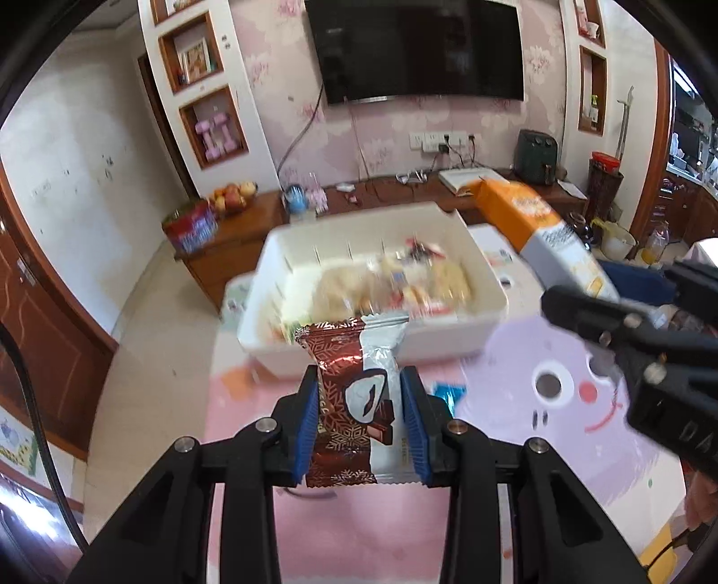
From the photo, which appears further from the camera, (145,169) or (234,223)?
(145,169)

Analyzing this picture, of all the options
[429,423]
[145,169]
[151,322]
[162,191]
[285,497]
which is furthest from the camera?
[162,191]

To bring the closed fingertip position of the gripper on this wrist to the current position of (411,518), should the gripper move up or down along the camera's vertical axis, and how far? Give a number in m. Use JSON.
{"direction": "down", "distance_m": 0.184}

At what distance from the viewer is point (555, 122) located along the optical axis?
3.635 feet

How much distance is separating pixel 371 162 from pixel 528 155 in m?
0.89

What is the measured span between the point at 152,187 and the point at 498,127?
2.88 metres

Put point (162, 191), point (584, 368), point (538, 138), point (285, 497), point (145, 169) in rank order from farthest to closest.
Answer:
1. point (162, 191)
2. point (145, 169)
3. point (538, 138)
4. point (584, 368)
5. point (285, 497)

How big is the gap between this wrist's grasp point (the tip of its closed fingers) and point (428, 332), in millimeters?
166

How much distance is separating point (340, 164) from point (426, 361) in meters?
1.33

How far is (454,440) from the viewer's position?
7.2cm

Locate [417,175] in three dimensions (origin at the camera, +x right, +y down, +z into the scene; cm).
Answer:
(32.8, -69.5, 135.5)

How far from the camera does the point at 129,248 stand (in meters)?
1.68

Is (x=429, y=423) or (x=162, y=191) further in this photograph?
(x=162, y=191)

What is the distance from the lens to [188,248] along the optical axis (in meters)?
1.00

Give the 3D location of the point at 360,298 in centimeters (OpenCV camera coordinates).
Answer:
(0.5, -0.7, 35.4)

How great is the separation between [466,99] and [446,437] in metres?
1.61

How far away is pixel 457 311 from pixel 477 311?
0.092 ft

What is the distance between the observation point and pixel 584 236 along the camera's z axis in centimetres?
100.1

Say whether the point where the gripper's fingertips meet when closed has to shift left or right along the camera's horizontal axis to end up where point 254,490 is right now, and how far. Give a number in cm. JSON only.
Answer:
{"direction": "left", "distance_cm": 2.4}

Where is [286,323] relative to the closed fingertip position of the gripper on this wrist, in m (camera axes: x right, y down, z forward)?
(-0.109, -0.006, 0.288)

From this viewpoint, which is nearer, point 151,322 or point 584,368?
point 584,368

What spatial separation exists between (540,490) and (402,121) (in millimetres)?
1525

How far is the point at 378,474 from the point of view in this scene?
10.1 cm

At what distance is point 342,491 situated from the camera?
0.25m

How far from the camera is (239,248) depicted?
3.526ft

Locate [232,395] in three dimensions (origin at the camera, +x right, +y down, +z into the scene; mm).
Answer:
(-176, 128, 349)

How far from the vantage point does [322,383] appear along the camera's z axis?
0.11 meters
